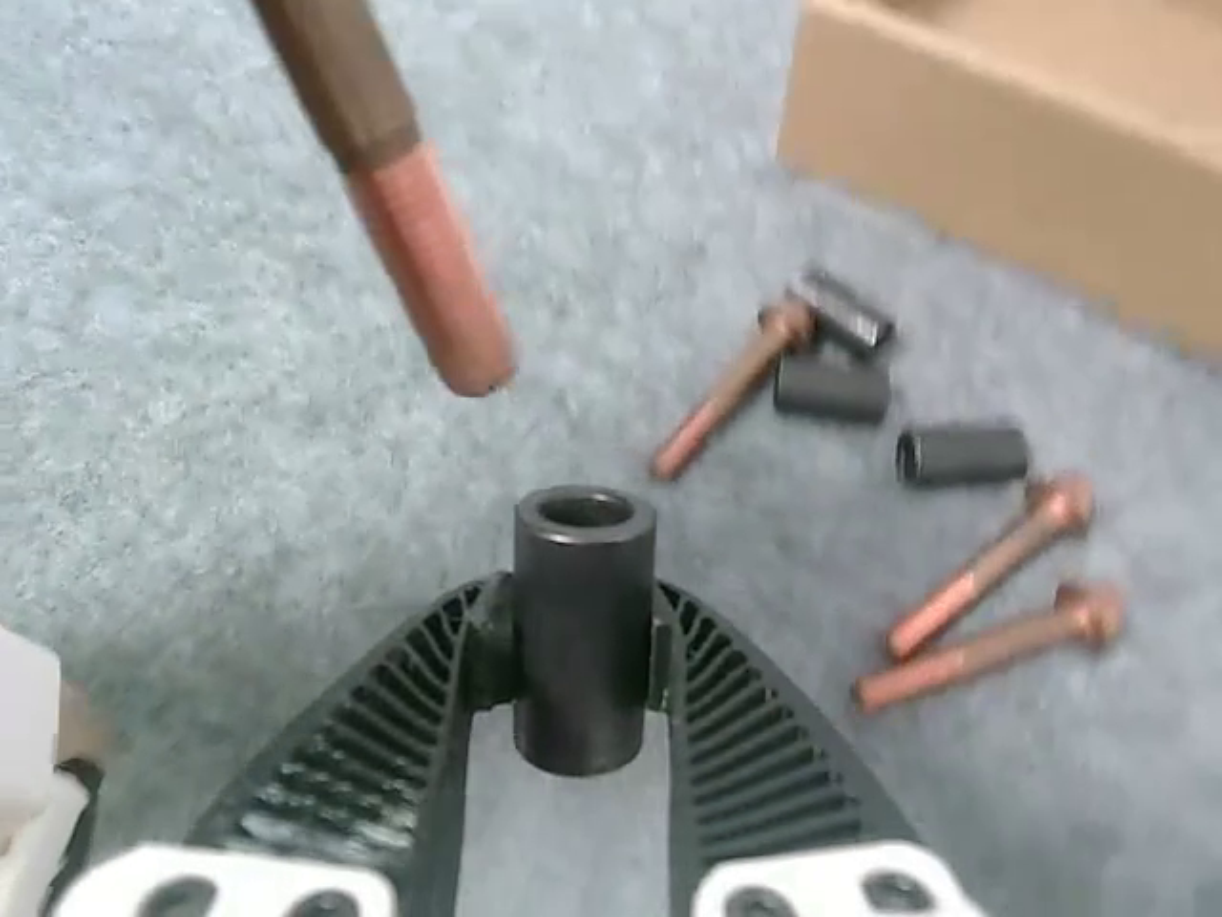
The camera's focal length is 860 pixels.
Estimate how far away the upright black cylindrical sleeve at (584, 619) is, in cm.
12.5
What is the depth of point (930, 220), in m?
0.314
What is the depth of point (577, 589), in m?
0.116
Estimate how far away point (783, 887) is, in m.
0.073
